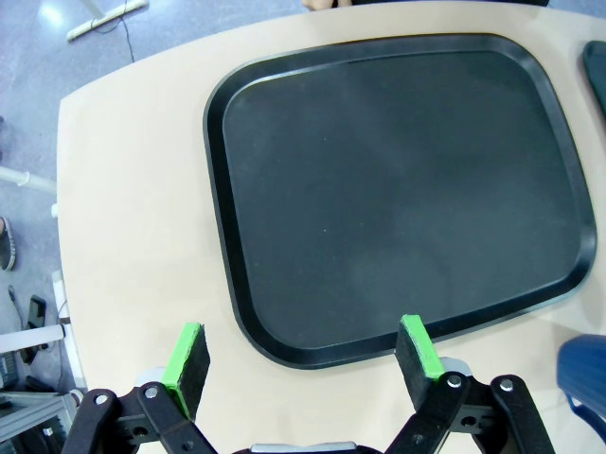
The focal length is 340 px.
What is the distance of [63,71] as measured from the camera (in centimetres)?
136.1

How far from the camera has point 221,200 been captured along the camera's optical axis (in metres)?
0.272

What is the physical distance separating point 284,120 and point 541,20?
0.349 metres

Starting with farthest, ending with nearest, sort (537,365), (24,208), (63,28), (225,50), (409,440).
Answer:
(63,28) → (24,208) → (225,50) → (537,365) → (409,440)

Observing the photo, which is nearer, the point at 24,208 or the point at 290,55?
the point at 290,55

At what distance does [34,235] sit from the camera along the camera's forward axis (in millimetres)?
1256

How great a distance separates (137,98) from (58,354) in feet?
4.698

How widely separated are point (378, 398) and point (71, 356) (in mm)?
1444

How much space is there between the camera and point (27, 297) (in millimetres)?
1224

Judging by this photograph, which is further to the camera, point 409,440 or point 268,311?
point 268,311

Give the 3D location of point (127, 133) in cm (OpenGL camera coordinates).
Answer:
(-17.3, 9.9, -30.0)

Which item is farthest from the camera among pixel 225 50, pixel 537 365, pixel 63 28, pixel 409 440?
pixel 63 28

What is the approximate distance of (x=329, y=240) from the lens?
0.273 meters

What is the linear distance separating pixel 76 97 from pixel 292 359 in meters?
0.361

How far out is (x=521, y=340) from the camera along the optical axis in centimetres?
25.7

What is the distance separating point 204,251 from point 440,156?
0.715 feet

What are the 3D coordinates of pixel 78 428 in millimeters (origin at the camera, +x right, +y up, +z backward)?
(-66, -58, -74)

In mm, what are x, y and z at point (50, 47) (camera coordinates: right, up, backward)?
(-1471, 1088, -1398)

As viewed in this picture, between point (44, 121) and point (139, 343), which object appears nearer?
point (139, 343)

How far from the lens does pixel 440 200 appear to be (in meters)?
0.269

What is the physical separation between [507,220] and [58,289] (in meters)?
1.563

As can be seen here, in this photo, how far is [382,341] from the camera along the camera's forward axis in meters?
0.259

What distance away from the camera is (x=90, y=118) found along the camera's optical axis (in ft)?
1.004
